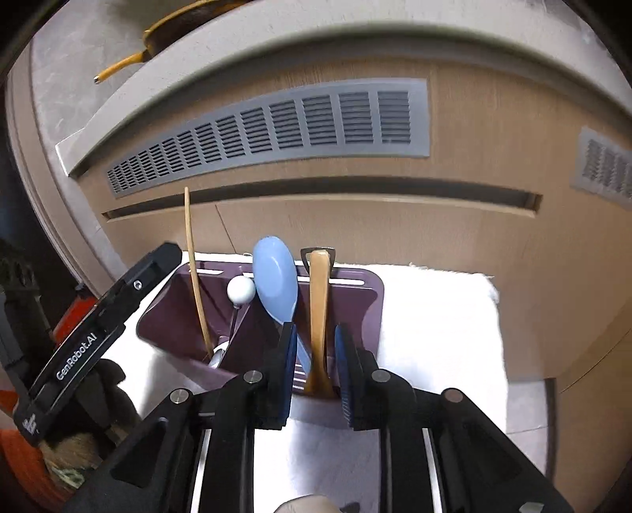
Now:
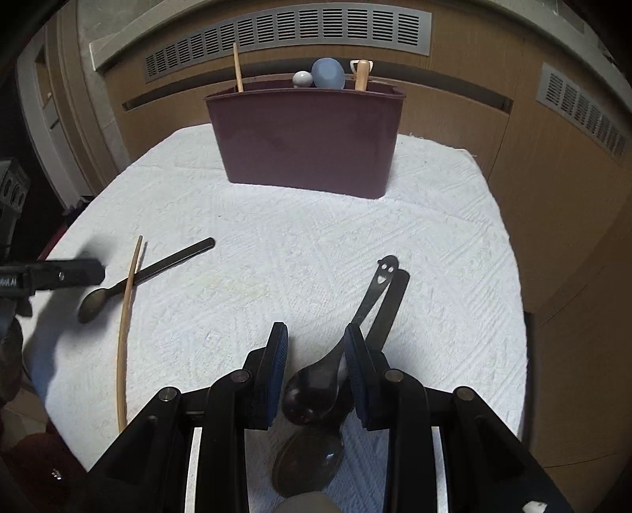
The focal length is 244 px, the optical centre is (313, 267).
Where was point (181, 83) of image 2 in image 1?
[150, 203]
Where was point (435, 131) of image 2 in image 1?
[441, 254]
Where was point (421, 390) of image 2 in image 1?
on the gripper
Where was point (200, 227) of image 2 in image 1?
hidden
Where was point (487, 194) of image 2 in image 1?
[496, 367]
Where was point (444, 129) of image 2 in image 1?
[453, 250]
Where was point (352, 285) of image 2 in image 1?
out of view
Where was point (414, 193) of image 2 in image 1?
hidden
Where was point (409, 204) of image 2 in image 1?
hidden
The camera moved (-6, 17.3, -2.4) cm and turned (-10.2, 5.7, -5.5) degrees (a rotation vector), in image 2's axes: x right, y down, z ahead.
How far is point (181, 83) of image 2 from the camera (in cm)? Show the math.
In image 1: (150, 203)
Lens distortion: too large to triangulate
Depth: about 35.5 cm
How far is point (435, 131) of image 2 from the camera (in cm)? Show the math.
In image 1: (441, 254)
Lens distortion: too large to triangulate
Depth: about 32.1 cm
